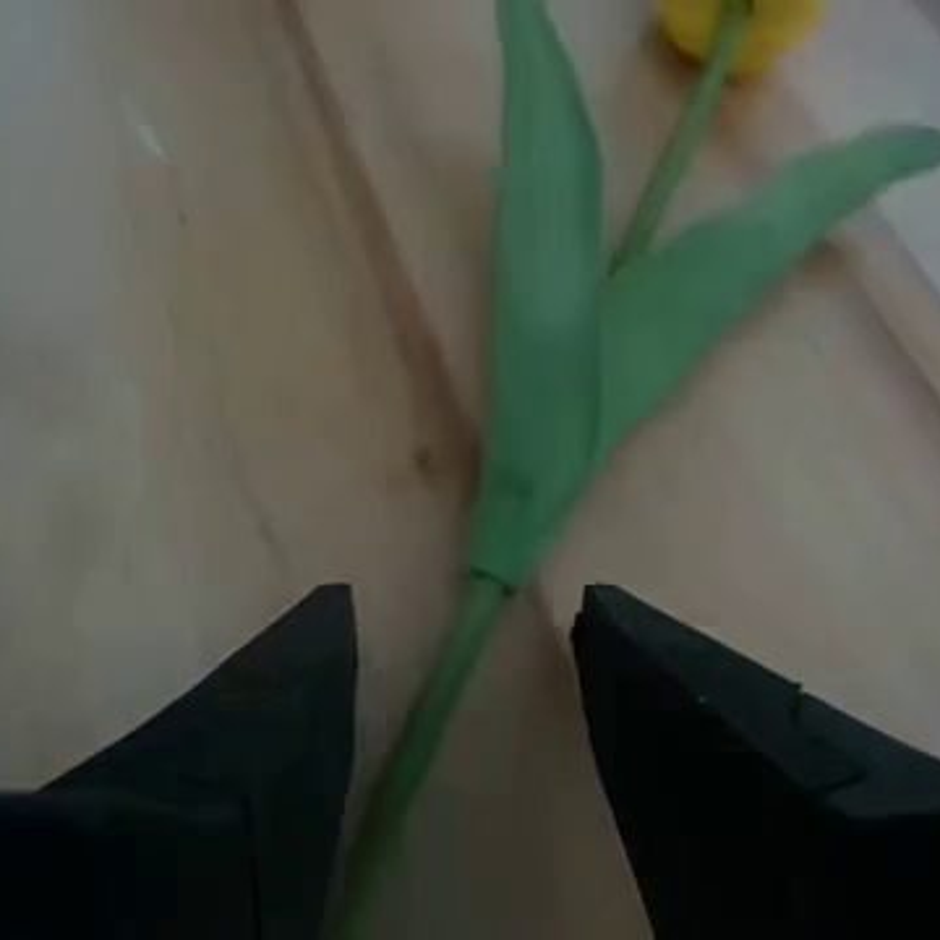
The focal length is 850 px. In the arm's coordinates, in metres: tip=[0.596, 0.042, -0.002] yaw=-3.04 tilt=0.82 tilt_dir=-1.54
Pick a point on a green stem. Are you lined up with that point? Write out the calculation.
Green stem: at (455, 654)
Where the gripper would land, going straight down: (475, 620)
Error right in the image ≈ -0.003 m
Error up in the image ≈ -0.005 m
Image right, in the arm's axes = (cos(yaw), sin(yaw)) = (cos(-3.04), sin(-3.04)) = (-0.995, -0.101)
Image up, in the arm's axes = (-sin(yaw), cos(yaw)) = (0.101, -0.995)
Move = error right · image right + error up · image up = -0.003 · (-0.995, -0.101) + (-0.005) · (0.101, -0.995) = (0.002, 0.005) m
New position = tip + move = (0.596, 0.042) + (0.002, 0.005) = (0.598, 0.047) m
Length of the move = √(0.002² + 0.005²) = 0.005 m
Lined up (within 0.02 m)? 0.005 < 0.02, so yes
